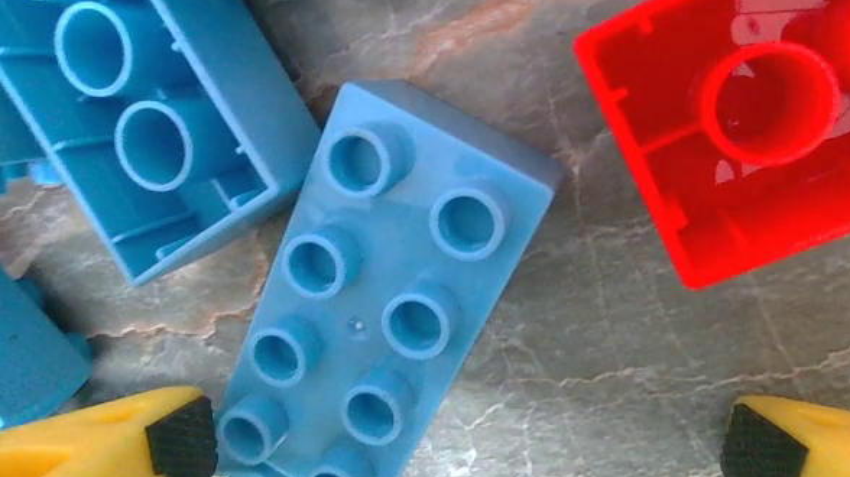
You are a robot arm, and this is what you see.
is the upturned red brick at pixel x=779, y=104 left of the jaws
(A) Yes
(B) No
(B)
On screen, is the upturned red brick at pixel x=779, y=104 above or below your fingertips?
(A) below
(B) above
(B)
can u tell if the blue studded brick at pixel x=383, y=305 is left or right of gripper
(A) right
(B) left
(B)
